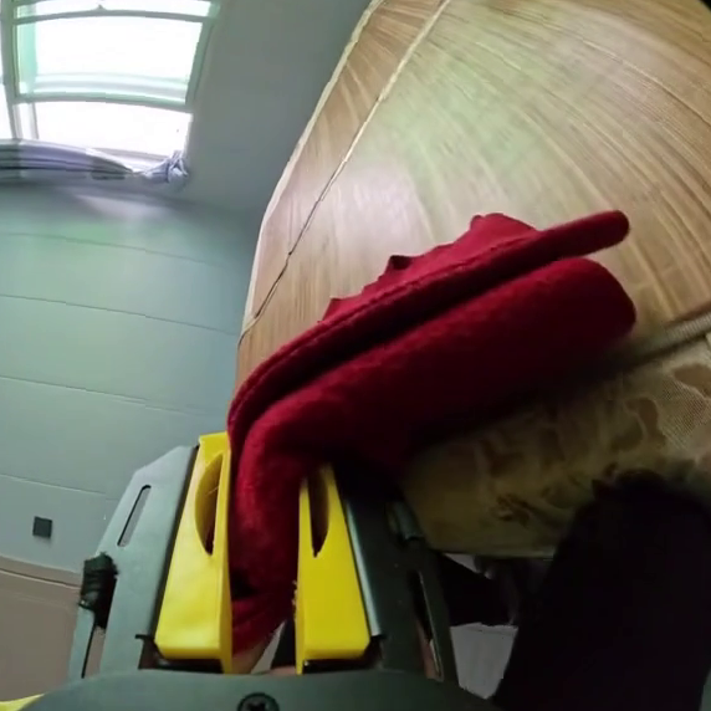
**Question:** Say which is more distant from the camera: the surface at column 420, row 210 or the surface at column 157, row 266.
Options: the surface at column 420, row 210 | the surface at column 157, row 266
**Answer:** the surface at column 157, row 266

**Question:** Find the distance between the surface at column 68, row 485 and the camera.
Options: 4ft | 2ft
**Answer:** 4ft

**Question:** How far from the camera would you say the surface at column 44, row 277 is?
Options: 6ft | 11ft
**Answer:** 6ft

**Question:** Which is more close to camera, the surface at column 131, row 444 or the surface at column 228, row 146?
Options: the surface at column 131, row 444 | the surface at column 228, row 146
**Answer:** the surface at column 131, row 444

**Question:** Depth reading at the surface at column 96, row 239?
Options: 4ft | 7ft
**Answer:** 7ft

